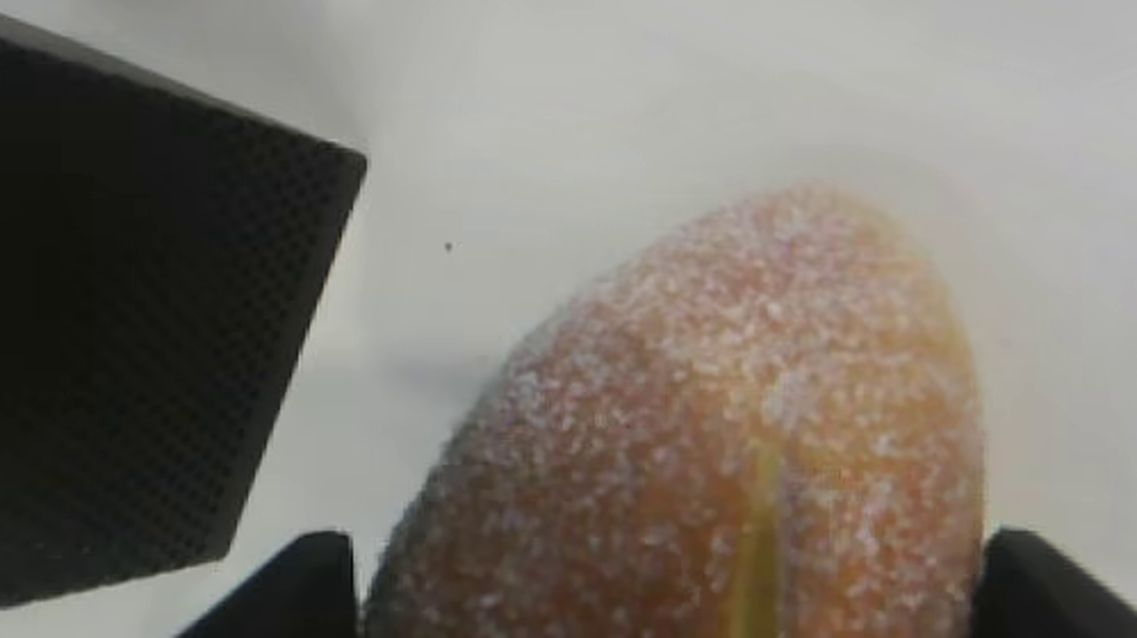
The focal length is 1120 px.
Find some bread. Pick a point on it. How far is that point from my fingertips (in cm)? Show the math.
Where the fingertips would meet: pixel (668, 612), depth ≈ 12.0 cm
Bread: pixel (668, 616), depth ≈ 9.9 cm
Ahead = object depth − fingertip depth = 9.9 − 12.0 = -2.1 cm
Right of the fingertips ≈ 0.0 cm
Down from the fingertips ≈ -0.5 cm
Total distance = √(ahead² + right² + down²) = √((-2.1)² + 0.0² + (-0.5)²) = 2.2 cm
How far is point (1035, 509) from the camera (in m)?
0.146
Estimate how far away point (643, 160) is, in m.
0.166
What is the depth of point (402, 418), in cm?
17.6
